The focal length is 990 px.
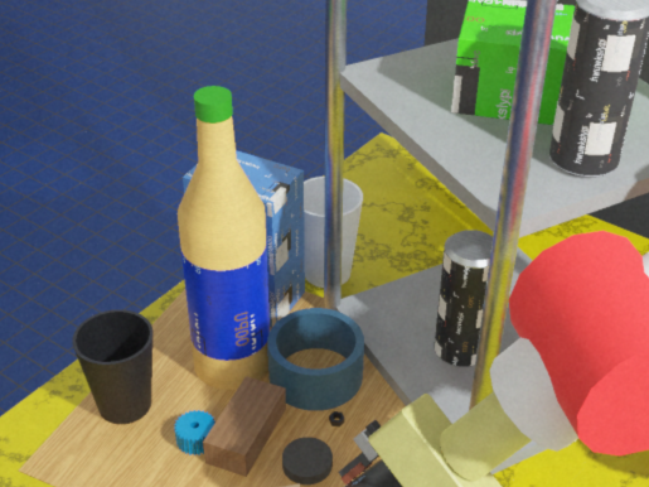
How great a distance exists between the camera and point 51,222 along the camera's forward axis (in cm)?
227.8

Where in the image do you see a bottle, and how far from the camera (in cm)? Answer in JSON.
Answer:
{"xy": [223, 254], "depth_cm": 85.3}

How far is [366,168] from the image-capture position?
125.9 centimetres

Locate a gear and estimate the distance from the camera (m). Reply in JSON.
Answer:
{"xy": [193, 430], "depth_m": 0.890}

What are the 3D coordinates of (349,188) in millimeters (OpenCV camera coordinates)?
(27, -58, 1055)

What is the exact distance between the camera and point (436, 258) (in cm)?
111.8

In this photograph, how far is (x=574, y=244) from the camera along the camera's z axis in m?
0.608

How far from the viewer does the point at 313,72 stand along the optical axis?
111.81 inches

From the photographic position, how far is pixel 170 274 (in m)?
2.137

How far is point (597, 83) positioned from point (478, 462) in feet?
0.893

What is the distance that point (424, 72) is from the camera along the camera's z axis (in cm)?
86.1

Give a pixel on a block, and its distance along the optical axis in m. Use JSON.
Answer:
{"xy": [245, 427], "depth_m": 0.882}

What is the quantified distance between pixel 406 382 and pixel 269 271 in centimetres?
17.3

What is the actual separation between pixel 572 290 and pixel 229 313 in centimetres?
39.0

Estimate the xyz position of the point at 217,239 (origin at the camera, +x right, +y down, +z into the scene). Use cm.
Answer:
(-9.1, -0.4, 84.2)

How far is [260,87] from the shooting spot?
2769mm
